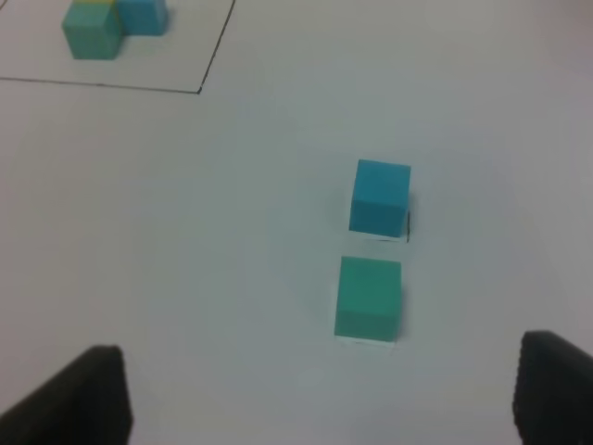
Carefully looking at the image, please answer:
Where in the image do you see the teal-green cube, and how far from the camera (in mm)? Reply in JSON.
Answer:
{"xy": [370, 299], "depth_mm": 360}

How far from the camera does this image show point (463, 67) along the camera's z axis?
568 mm

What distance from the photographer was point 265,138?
50.4 cm

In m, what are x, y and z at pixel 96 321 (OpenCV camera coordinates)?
(-0.139, 0.067, 0.391)

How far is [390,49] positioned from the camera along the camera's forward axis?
58.5cm

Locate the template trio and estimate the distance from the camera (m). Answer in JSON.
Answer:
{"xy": [95, 32], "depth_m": 0.547}

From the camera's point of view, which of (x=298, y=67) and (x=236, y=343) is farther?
(x=298, y=67)

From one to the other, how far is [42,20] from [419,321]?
509 millimetres

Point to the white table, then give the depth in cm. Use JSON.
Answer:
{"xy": [233, 233], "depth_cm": 43.9}

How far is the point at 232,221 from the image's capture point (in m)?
0.446

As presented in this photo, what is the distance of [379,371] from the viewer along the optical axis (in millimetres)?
370

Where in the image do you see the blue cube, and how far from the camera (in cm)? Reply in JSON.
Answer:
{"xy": [380, 196], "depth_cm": 41.2}

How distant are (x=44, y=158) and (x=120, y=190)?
0.080 metres

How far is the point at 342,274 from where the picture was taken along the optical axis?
0.369m

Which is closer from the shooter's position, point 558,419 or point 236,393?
point 558,419

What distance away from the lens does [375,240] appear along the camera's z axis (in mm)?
435

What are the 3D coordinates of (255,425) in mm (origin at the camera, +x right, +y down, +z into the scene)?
(-27, 123, 347)

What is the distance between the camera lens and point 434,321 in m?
0.392

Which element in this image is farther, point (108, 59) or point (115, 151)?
point (108, 59)

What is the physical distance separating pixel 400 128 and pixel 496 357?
0.225 m

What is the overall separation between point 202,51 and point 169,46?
3.6 cm
